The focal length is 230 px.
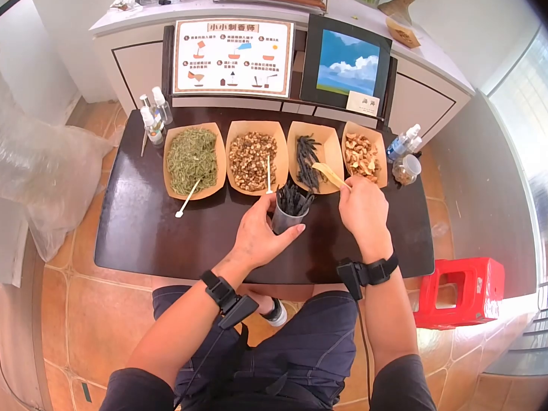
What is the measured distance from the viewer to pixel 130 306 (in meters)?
0.806

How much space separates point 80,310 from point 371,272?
1.215 m

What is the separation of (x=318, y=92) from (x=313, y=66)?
0.232 feet

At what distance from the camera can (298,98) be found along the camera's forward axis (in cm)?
55.0

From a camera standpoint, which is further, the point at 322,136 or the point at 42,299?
the point at 42,299

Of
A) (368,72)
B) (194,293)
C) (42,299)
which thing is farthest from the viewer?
(42,299)

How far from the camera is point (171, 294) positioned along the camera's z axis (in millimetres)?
440

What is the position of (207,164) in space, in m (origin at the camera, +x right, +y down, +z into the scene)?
(-0.128, -0.082, 0.433)

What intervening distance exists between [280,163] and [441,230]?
3.906 ft

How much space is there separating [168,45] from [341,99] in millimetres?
466

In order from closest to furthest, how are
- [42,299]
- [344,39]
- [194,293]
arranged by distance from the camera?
[194,293] < [344,39] < [42,299]

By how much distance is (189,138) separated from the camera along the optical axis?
0.428 m

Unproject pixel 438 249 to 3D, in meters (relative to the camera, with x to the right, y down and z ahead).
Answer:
(0.995, 0.244, 1.099)

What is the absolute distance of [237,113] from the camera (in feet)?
4.107

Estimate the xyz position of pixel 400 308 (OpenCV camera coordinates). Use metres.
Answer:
(0.200, 0.153, 0.291)

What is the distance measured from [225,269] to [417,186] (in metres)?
0.528

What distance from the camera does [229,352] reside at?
0.408m

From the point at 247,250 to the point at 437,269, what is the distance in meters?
0.993

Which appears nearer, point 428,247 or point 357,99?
point 428,247

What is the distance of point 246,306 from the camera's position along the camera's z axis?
0.336 metres

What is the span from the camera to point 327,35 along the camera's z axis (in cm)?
45.3

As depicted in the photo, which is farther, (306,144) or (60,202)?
(60,202)

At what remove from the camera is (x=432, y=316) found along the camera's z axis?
0.784 metres
